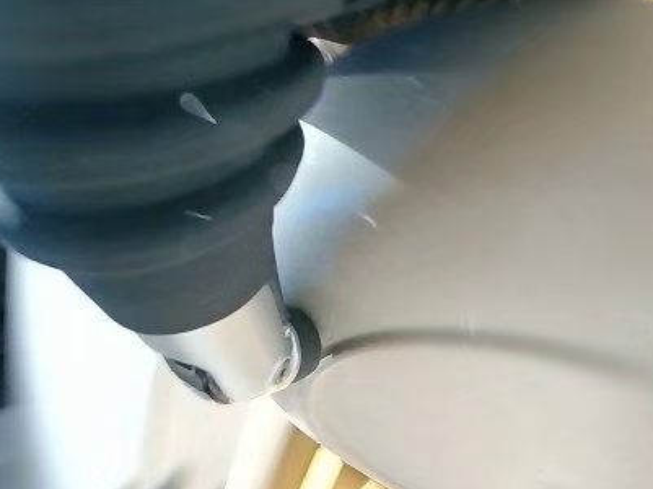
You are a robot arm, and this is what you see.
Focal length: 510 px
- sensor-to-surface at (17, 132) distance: 7 cm.
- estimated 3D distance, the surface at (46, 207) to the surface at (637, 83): 13 cm.
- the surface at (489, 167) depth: 15 cm.
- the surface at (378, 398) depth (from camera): 21 cm.
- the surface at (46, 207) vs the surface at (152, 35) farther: The surface at (46, 207).
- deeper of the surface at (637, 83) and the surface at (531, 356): The surface at (531, 356).
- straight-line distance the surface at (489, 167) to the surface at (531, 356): 7 cm.
